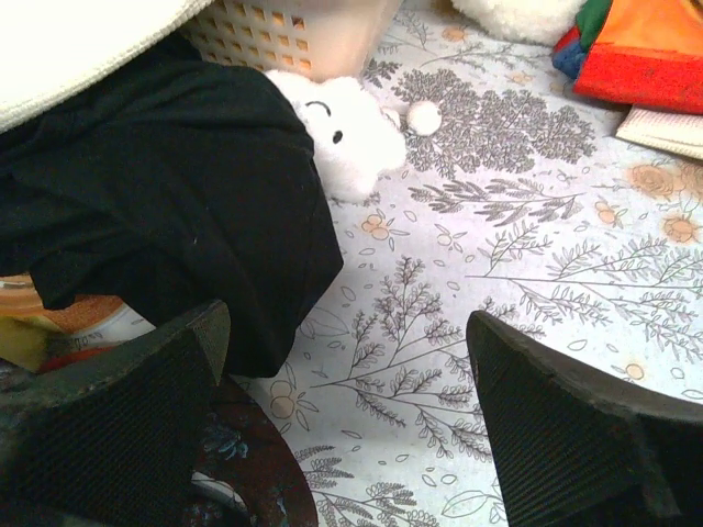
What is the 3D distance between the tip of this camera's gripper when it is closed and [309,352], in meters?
0.086

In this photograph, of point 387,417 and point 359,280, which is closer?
point 387,417

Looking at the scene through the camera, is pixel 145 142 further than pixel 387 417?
No

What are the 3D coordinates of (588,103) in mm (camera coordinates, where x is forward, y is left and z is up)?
(302, -170, 120)

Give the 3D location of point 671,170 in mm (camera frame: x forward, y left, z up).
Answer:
(272, -208, 65)

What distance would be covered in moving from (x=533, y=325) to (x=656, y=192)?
127mm

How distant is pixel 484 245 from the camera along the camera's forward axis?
252mm

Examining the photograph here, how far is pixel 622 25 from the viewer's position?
27.2cm

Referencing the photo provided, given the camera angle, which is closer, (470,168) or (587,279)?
(587,279)

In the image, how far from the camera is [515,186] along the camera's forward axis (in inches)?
10.66

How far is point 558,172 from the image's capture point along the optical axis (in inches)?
10.79

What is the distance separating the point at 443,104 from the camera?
30.7 cm

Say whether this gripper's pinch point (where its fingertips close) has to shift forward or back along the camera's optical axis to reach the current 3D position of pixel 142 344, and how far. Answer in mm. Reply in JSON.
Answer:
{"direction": "back", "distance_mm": 47}

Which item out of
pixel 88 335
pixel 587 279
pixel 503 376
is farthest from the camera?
pixel 587 279

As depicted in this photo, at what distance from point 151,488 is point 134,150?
0.408 ft

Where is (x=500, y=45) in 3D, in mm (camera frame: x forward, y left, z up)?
(333, -118, 178)

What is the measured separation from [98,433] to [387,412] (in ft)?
0.508

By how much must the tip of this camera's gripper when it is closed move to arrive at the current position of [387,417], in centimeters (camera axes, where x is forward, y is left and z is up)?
(6.0, -2.0, -5.7)

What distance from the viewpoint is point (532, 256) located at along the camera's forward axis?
0.813 ft

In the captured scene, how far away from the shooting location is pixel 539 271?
0.244m

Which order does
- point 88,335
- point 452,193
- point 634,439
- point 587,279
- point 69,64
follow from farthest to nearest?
point 452,193, point 587,279, point 88,335, point 69,64, point 634,439

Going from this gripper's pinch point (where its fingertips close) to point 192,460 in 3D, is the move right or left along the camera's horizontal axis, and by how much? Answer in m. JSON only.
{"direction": "left", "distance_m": 0.044}

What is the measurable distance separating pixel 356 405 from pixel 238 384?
2.40 inches

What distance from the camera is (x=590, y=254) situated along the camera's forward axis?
247 millimetres

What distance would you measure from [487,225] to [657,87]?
0.472ft

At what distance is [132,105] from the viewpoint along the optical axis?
0.169 meters

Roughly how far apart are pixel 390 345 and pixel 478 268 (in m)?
0.069
